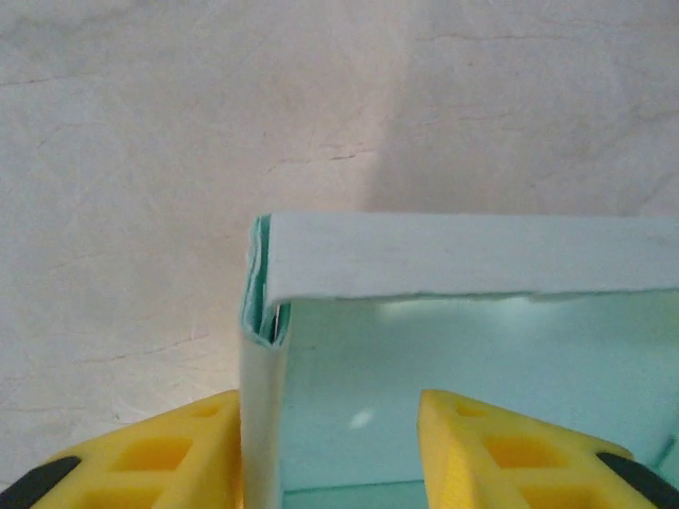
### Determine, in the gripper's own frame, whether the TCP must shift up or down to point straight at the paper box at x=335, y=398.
down

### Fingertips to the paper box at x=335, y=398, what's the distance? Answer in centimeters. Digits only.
4.5

